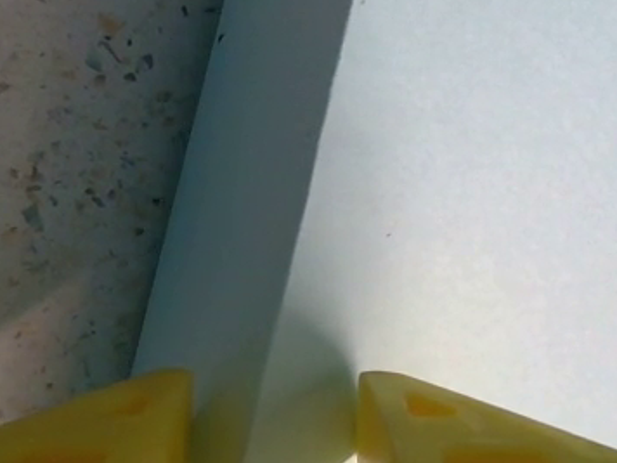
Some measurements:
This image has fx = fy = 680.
Prompt: How big is the gap between the gripper tips and the paper box at column 493, row 141, in millimetres? Leave out the unit.
Response: 51

